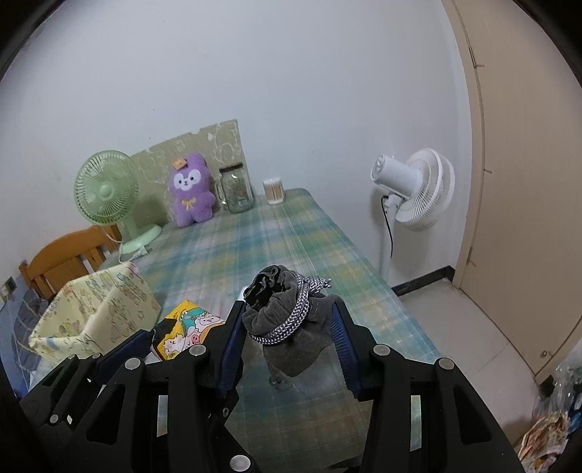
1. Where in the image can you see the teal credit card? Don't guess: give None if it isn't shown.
None
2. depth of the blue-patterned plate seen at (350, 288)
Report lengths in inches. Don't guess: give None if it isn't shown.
None
3. What's the z-distance of the grey drawstring pouch seen at (291, 320) from the camera? Report lengths in inches. Don't guess: give None if it isn't shown.
3.9
